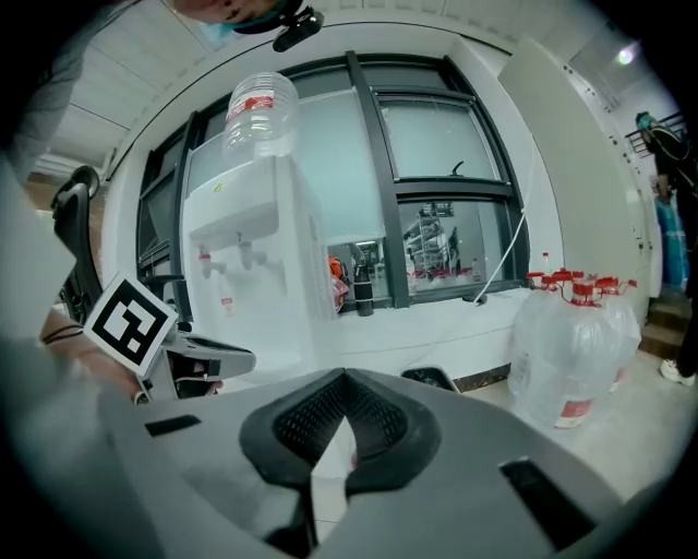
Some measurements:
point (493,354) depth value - 0.548 metres
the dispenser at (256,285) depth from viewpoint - 0.299 metres
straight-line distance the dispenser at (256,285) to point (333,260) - 0.561 metres
